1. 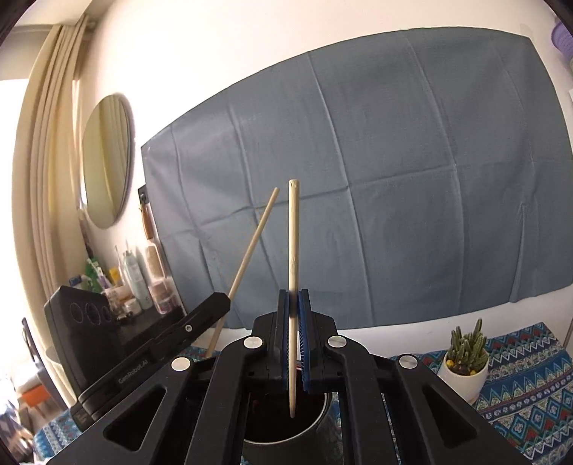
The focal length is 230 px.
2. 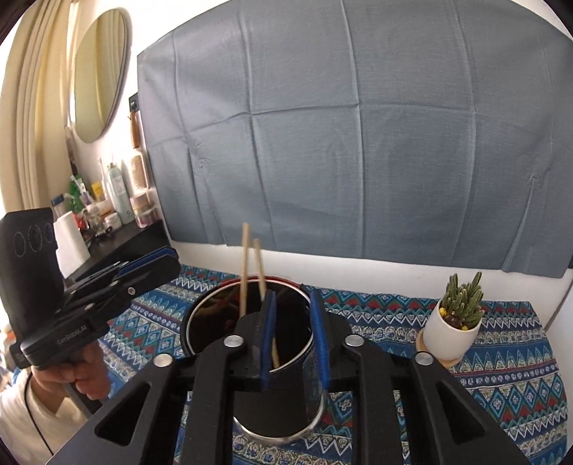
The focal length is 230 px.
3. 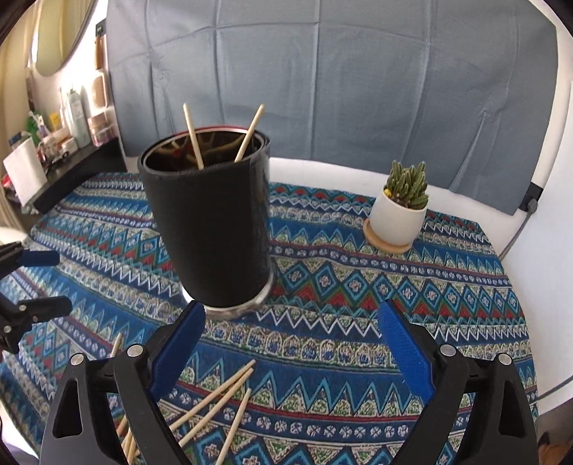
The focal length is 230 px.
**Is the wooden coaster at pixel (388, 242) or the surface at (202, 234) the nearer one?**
surface at (202, 234)

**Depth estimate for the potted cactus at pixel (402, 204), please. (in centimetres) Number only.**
27.9

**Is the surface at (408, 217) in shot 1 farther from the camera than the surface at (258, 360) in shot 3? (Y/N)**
Y

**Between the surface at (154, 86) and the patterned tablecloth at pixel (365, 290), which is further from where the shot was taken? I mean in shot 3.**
surface at (154, 86)

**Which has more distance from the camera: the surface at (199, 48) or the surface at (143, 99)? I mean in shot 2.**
surface at (143, 99)

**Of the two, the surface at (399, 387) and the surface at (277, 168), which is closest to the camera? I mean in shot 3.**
surface at (399, 387)

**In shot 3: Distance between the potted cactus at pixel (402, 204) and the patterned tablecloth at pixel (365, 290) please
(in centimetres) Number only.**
12.5

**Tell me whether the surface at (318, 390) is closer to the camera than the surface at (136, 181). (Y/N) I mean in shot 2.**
Y

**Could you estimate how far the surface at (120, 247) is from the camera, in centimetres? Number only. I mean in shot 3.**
29.4

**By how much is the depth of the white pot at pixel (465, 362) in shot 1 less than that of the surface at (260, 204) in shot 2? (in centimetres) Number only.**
30.2

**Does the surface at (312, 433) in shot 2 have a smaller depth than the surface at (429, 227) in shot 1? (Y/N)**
Y

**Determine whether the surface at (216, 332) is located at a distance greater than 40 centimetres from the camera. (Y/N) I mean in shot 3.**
N

